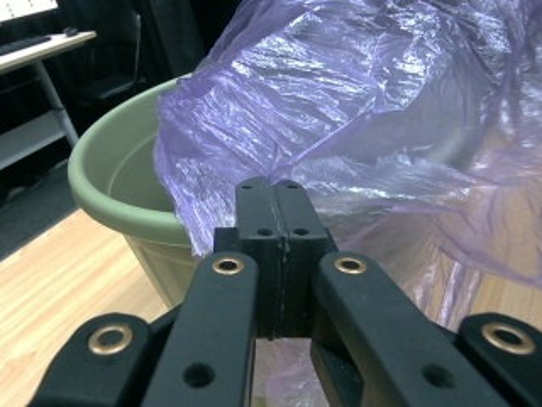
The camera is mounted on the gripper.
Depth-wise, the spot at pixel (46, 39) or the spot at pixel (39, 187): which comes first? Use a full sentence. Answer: Checking the spot at pixel (46, 39) against the spot at pixel (39, 187), the one with less depth is the spot at pixel (46, 39).
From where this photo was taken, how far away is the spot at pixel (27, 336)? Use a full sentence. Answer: Measured from the camera, the spot at pixel (27, 336) is 0.34m away.
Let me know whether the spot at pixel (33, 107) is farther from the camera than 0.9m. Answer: yes
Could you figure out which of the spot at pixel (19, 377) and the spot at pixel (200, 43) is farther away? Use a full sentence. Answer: When the spot at pixel (19, 377) and the spot at pixel (200, 43) are compared by camera distance, the farther is the spot at pixel (200, 43).
